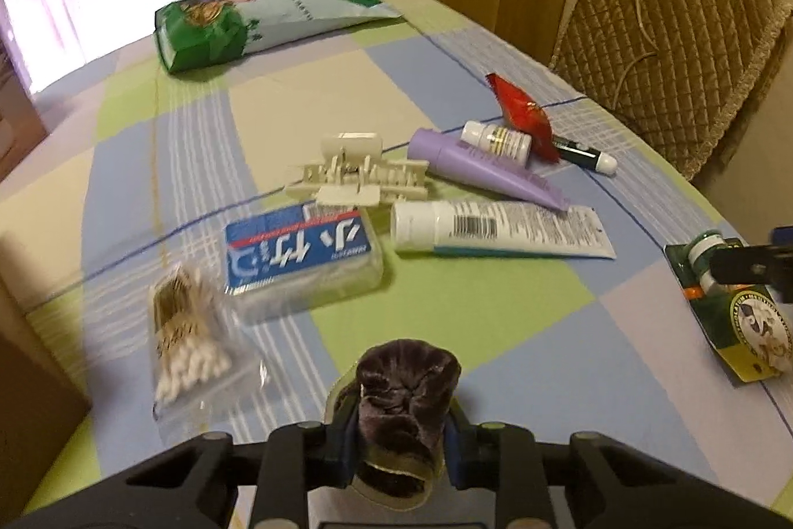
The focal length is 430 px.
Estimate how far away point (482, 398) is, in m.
0.20
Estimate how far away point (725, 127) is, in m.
0.52
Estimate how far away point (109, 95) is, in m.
0.37
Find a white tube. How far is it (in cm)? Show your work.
Pixel: (475, 229)
Edge pixels: (502, 254), (504, 201)
Size in pixels = √((504 − 502)² + (254 − 201)²) = 53 px
Real size ≈ 3.1 cm
Distance from the camera = focal length × real size / size in pixels = 430 × 3.1 / 53 = 25.2 cm
